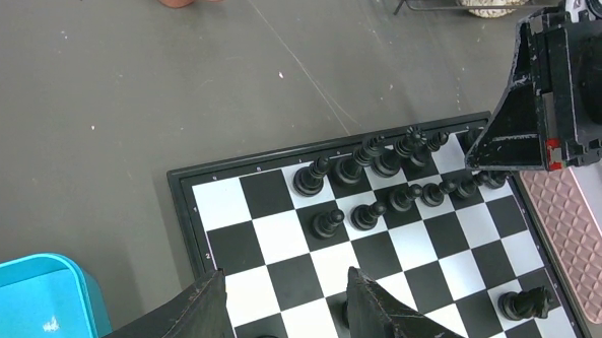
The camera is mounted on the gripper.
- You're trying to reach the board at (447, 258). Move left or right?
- Right
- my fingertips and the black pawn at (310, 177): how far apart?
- 16.4 cm
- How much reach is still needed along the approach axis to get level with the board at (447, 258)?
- 11.4 cm
